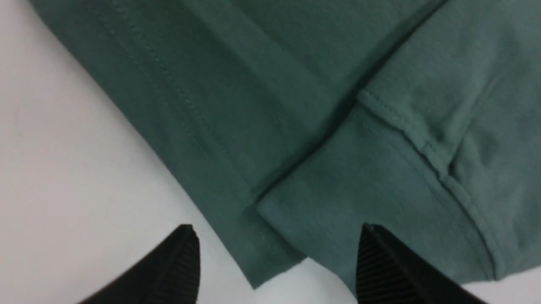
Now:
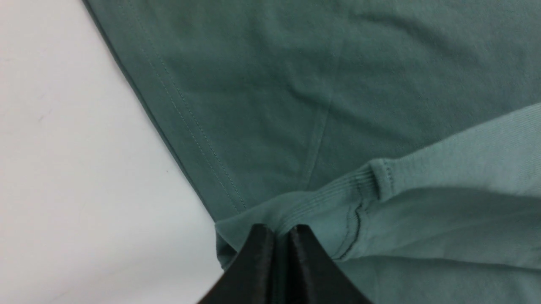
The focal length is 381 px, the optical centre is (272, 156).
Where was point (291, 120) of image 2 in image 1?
out of view
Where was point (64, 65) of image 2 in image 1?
out of view
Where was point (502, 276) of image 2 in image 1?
out of view
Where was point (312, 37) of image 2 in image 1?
out of view
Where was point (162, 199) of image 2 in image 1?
out of view
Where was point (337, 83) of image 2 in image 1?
out of view
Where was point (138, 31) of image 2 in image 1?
out of view
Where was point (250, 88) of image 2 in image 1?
out of view
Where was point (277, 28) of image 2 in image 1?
out of view
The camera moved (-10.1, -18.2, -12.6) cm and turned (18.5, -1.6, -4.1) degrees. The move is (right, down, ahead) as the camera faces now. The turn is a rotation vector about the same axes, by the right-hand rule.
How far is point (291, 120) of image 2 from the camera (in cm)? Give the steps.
Same point in image 1: out of view, so can't triangulate
Depth by eye ≈ 21.9 cm
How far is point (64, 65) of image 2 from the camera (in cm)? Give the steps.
Same point in image 1: out of view, so can't triangulate
Depth by eye ≈ 22.3 cm
